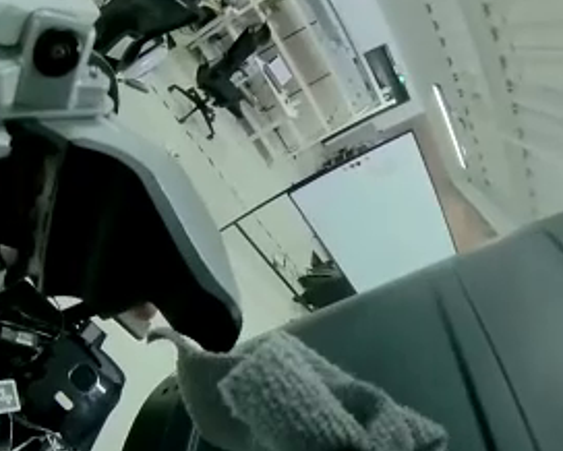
Question: What is the depth value of the spot at [530, 187]?
Answer: 2.7 m

Question: Between the grey knitted cloth at pixel [307, 408] and the spot at [263, 104], which is nearer the lens?
Answer: The grey knitted cloth at pixel [307, 408]

Question: Between the spot at [506, 338] and the spot at [205, 50], what's closest to the camera?
Answer: The spot at [506, 338]

Question: Quick one: the spot at [203, 247] or the spot at [390, 416], which is farther out from the camera?
Answer: The spot at [203, 247]

Question: Camera-to-spot at [210, 96] range?
Answer: 3.3 m

Question: Estimate, in the real 3D scene, the distance from the spot at [506, 338] to the grey knitted cloth at pixel [307, 408].
Answer: 0.2 m

Question: Estimate how far the spot at [263, 104] lies from the spot at [530, 187] in the physical scene.
Answer: 3.6 m

